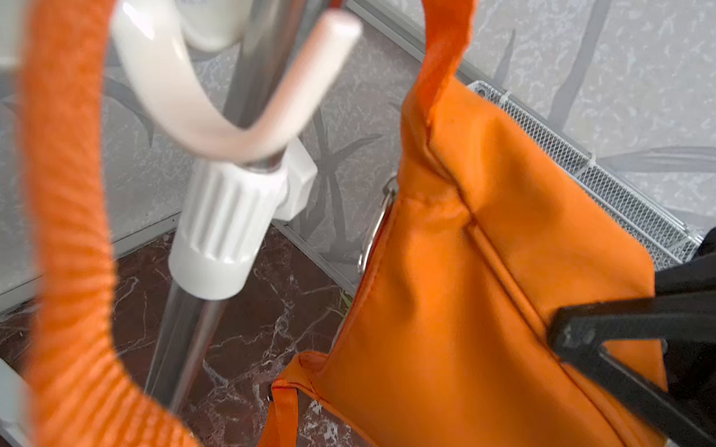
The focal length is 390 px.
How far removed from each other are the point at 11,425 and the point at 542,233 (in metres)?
0.447

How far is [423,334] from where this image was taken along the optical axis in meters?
0.154

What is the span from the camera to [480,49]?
546 mm

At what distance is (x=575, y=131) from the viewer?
0.528 meters

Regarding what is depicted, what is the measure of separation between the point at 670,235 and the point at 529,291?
454mm

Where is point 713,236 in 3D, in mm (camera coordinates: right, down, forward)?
(152, 6, 177)

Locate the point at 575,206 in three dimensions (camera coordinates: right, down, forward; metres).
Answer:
(0.075, -0.005, 0.140)

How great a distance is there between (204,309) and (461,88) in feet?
0.387

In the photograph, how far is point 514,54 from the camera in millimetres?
530

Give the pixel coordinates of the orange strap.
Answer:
(72,275)

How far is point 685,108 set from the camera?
0.474 metres

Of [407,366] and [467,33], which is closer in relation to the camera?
[467,33]

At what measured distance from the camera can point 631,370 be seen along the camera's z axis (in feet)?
0.471

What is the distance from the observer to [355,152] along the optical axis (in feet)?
2.236

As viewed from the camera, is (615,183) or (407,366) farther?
(615,183)

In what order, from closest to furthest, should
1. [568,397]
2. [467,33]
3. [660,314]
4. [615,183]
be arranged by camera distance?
[467,33]
[660,314]
[568,397]
[615,183]

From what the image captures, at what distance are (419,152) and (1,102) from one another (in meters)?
0.397

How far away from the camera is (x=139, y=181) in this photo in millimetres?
530
